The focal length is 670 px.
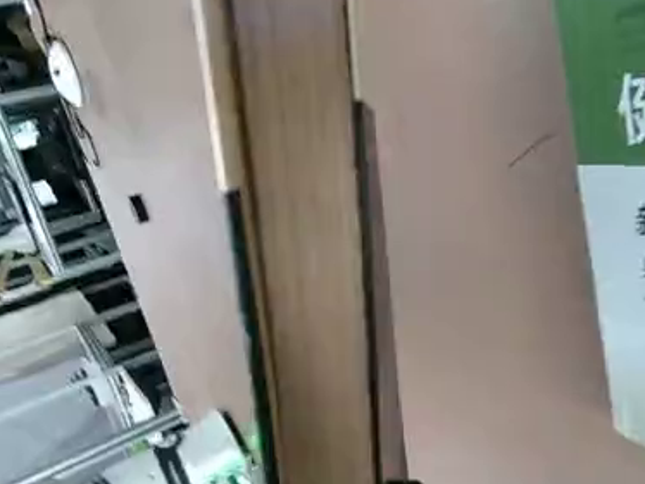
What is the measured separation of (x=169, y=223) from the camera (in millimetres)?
1187

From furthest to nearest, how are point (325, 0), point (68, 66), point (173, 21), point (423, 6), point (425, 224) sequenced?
point (68, 66)
point (173, 21)
point (425, 224)
point (423, 6)
point (325, 0)

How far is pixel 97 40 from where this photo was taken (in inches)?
47.24

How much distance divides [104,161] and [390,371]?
148.9 centimetres

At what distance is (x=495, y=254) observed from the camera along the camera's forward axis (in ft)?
1.287

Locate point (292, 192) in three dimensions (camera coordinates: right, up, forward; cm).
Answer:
(-0.3, 0.6, 7.9)

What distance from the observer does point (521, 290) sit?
38.0 cm

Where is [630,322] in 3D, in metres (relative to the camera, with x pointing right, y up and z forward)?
(0.126, -0.033, 0.259)

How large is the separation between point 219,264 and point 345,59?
36.22 inches

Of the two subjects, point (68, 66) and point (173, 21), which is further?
point (68, 66)

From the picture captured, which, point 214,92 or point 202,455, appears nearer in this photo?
point 214,92

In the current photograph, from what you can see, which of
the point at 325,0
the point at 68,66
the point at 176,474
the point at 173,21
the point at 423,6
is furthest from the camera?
the point at 68,66

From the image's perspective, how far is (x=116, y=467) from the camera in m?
1.260

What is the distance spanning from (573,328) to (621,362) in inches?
3.17

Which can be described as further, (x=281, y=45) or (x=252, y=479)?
(x=252, y=479)

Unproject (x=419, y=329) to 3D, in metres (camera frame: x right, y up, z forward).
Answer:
(0.076, -0.068, 0.508)

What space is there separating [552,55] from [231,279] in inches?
27.69

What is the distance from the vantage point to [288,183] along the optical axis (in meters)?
0.079

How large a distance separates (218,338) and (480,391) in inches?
30.35

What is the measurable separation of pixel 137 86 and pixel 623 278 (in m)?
0.930

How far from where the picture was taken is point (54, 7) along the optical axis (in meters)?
1.458

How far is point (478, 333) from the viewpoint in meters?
0.437

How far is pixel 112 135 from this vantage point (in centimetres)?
137.5
